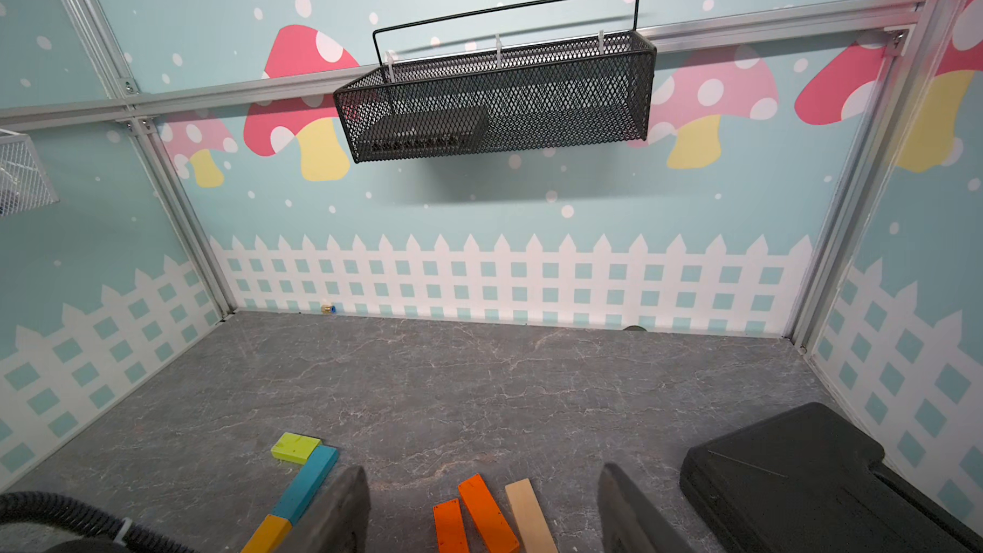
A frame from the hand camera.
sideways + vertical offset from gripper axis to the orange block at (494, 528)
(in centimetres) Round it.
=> right 1 cm, then down 30 cm
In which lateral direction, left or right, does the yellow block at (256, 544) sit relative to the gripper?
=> left
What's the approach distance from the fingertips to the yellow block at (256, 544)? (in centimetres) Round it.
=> 17 cm
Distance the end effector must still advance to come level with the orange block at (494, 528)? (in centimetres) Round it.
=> 18 cm
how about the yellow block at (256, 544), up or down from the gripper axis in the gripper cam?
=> down
